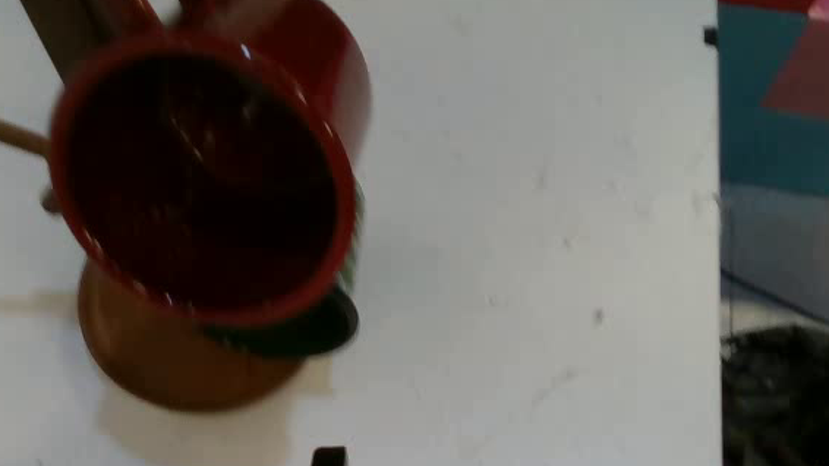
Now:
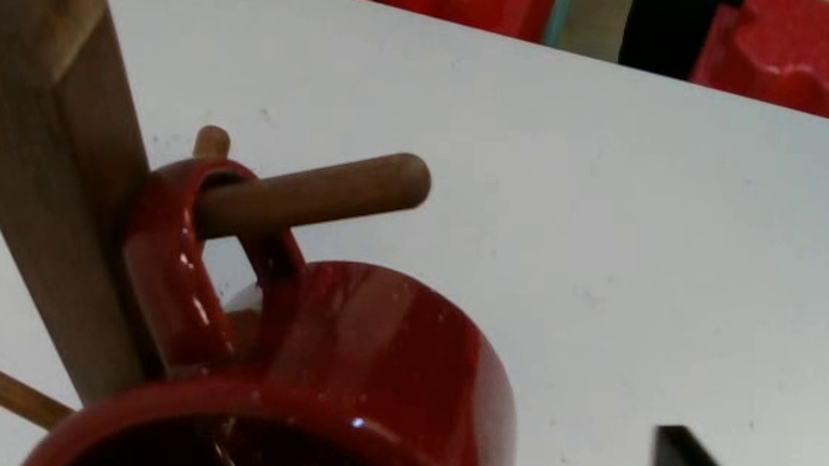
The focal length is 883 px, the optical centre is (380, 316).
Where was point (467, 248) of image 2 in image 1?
[357, 7]
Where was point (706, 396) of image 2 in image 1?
[563, 87]
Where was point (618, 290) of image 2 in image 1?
[485, 17]
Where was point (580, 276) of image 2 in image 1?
[453, 12]
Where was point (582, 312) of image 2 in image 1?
[458, 41]
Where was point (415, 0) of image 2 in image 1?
out of view
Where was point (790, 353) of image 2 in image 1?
[627, 40]
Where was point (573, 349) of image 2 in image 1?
[455, 72]
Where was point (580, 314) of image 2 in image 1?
[457, 43]
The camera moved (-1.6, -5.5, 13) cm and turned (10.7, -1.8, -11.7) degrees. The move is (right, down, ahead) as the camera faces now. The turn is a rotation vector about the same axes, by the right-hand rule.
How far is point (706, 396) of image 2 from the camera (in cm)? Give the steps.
Match in image 1: (563, 87)
Lens distortion: small
Corrected for the turn = (563, 87) rotated by (-10.7, 1.8, 11.7) degrees = (612, 298)
Parallax in y = 298 - 396 = -98 px
Pixels from centre = 298 - 316 = -18 px
Depth = (focal length × move down - pixels from centre × move ahead) / parallax = (883 × (-5.5) - (-18) × 13) / (-98) = (-4856.5 - (-234)) / (-98) = -4622.5 / (-98) = 47.2 cm
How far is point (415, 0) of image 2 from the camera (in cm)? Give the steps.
Match in image 1: out of view, so can't triangulate
Estimated depth ≈ 75.2 cm
